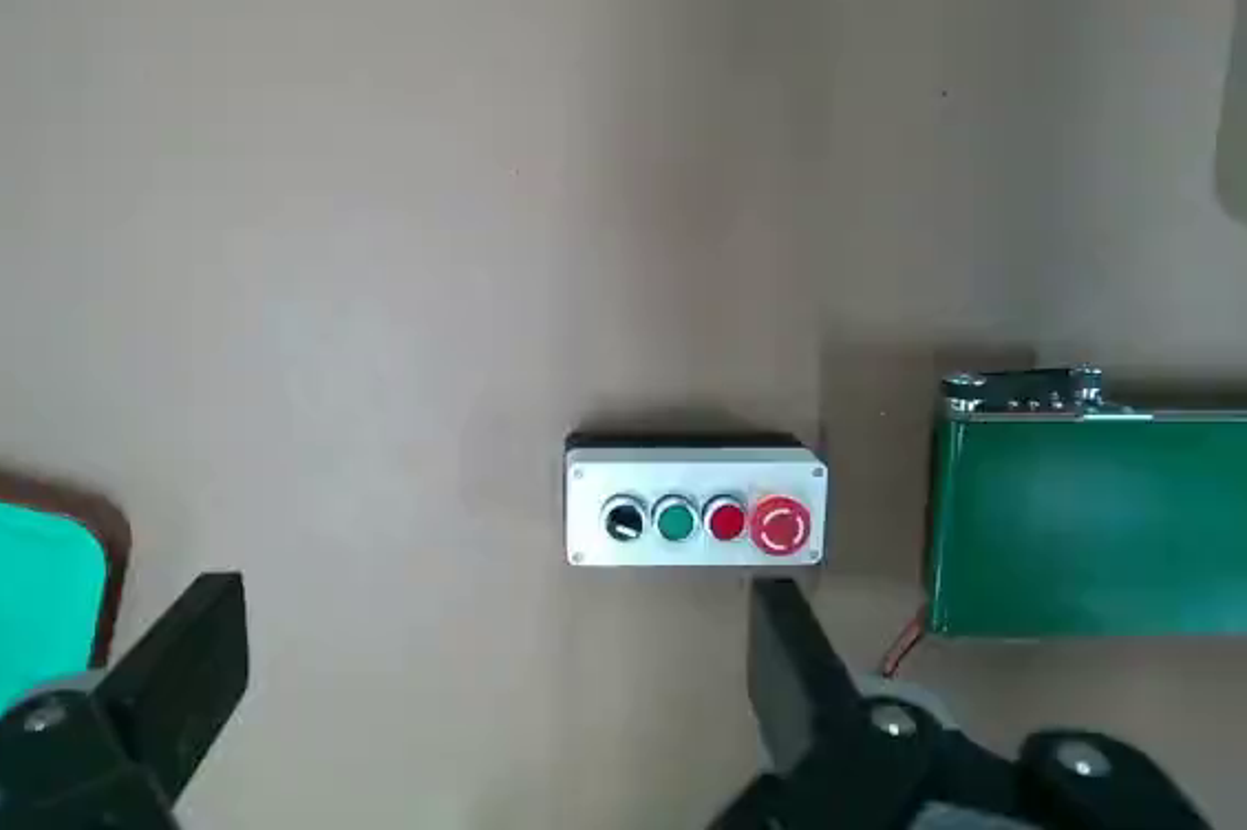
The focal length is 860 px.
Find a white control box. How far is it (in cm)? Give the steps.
Position in the image: (641, 504)
Edges: (566, 505), (824, 505)
Apparent size = 824 − 566 = 258 px
Real size ≈ 16.9 cm
Distance from the camera = focal length × real size ÷ apparent size = 860 × 16.9 ÷ 258 = 56.3 cm
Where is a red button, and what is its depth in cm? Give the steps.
Position in the image: (782, 519)
Edges: (751, 525), (811, 525)
Apparent size = 811 − 751 = 60 px
Real size ≈ 3.8 cm
Distance from the camera = focal length × real size ÷ apparent size = 860 × 3.8 ÷ 60 = 54.5 cm
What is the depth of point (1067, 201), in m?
0.600
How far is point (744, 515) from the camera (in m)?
0.552
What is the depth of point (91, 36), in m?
0.576
